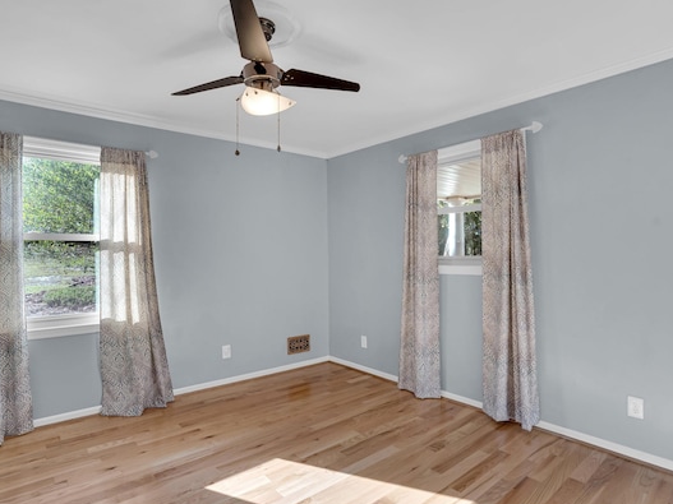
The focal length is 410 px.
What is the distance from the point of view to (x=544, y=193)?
2956 millimetres

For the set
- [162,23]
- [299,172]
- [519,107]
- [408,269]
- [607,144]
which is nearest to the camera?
[162,23]

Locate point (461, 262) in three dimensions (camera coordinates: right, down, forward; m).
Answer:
(1.11, 0.09, 3.58)

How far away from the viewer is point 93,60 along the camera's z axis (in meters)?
2.57

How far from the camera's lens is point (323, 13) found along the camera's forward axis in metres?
2.05

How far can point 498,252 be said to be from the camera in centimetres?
311

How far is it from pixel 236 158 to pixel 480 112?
2.39 m

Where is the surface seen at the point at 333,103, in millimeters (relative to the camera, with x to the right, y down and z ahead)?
(-17, -1193, 3307)

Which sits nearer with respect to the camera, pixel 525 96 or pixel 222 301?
pixel 525 96

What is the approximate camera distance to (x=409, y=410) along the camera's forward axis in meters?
3.36

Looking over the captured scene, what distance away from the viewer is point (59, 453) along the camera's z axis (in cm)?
272

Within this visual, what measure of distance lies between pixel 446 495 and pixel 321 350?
281cm

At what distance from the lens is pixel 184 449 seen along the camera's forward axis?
9.05ft

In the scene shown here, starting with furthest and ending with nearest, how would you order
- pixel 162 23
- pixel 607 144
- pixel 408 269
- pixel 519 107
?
1. pixel 408 269
2. pixel 519 107
3. pixel 607 144
4. pixel 162 23

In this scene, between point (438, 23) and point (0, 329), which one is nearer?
point (438, 23)

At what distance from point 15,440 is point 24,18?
273 cm

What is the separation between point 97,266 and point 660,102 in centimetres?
422

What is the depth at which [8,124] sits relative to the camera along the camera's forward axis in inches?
121

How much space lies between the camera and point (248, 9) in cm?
160

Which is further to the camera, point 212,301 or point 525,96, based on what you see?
point 212,301

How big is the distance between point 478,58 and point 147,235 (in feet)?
9.47

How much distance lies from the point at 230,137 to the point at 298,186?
36.6 inches

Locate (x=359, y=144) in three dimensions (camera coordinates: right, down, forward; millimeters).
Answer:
(256, -1170, 4463)
